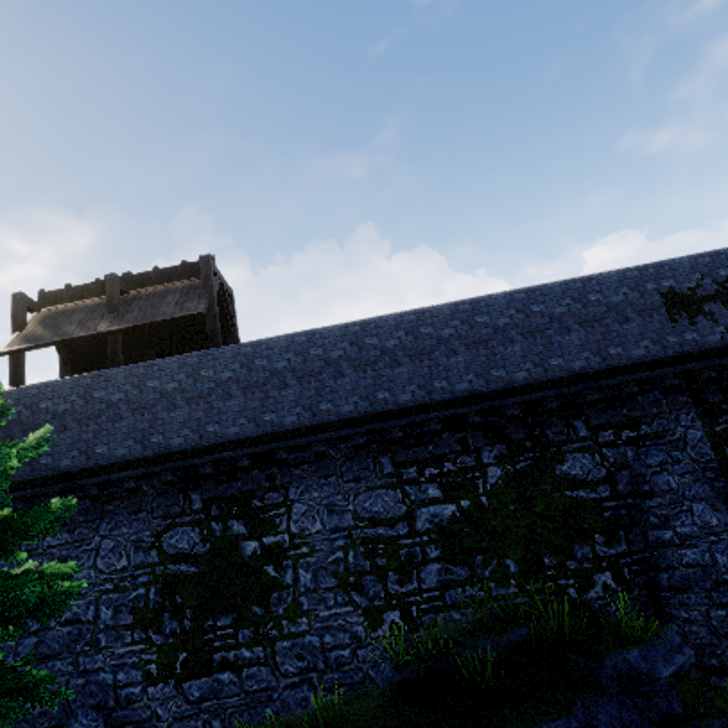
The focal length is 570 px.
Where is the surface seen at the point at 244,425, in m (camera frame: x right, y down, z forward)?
(-3.14, 1.58, 14.96)

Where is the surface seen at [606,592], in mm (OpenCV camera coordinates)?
(5529, 5198, 14374)

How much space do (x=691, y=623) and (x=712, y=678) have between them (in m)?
0.98

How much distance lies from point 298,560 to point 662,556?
836cm

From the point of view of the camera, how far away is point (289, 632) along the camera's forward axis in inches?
562

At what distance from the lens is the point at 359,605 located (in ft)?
47.2

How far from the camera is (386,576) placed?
1452cm

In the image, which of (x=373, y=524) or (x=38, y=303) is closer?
(x=373, y=524)

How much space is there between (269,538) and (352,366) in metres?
4.78

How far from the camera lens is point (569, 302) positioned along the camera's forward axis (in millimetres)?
15586

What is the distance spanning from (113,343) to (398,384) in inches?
333

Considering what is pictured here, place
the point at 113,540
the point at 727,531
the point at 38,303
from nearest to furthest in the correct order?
1. the point at 727,531
2. the point at 113,540
3. the point at 38,303

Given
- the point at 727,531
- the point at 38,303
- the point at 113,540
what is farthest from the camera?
the point at 38,303

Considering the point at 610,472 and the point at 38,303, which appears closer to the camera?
the point at 610,472

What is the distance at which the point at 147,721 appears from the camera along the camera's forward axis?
13.9 m

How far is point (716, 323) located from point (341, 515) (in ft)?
35.2

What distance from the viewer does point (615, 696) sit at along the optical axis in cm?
973

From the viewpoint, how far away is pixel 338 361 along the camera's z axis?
50.3 feet

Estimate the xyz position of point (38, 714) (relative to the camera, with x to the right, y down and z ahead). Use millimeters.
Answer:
(-7719, 8206, 13914)

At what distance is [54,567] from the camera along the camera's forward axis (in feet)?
30.0

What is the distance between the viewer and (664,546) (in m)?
14.0

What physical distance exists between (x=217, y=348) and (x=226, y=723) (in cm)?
877
